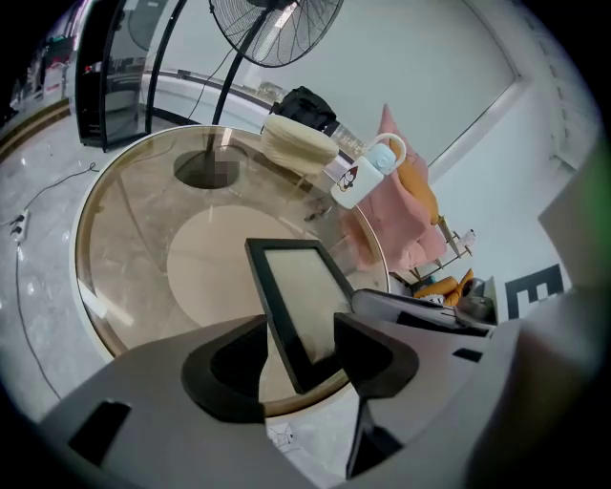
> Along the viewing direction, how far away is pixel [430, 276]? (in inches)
49.3 in
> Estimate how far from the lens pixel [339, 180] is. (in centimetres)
35.8 cm
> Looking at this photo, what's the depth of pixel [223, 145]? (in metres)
0.291 m
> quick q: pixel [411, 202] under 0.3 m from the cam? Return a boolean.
False
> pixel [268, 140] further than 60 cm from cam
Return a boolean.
False
